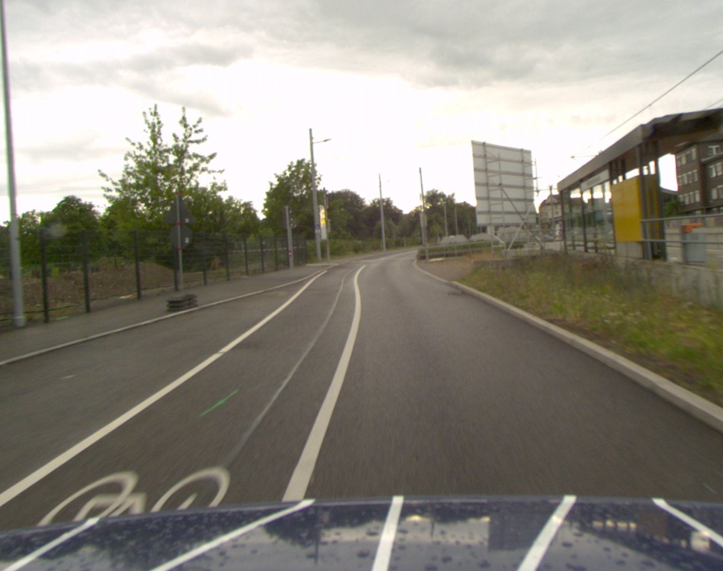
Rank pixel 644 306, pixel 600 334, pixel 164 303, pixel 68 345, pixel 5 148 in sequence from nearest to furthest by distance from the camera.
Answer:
pixel 600 334
pixel 644 306
pixel 68 345
pixel 5 148
pixel 164 303

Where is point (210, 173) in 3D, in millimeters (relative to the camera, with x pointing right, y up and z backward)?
(-11580, 8825, -40013)

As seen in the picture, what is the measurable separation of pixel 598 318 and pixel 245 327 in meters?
6.77

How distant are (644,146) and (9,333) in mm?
14151

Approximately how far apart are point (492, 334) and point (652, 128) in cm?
601

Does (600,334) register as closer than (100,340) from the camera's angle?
Yes

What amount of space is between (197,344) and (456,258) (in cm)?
2490

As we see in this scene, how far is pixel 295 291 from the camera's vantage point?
17.9 m

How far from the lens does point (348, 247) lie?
57924 mm

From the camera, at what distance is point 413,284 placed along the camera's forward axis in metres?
18.2

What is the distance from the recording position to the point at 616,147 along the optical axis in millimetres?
12532

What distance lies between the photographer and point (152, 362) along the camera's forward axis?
8106 millimetres

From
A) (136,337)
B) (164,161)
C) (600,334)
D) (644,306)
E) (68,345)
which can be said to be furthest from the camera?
(164,161)

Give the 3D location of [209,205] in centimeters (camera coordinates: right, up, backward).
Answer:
(-1113, 607, -3830)

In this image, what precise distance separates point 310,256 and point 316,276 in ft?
48.7

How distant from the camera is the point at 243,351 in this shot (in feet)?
27.4

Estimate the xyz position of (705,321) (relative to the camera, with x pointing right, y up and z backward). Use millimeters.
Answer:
(5081, -524, -7173)

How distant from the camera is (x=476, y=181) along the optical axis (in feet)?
56.3

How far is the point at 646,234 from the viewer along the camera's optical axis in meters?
10.8

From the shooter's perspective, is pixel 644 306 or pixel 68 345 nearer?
pixel 644 306

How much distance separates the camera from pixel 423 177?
3473 cm

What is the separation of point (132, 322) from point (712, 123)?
1374cm

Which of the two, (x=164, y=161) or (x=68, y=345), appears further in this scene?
(x=164, y=161)
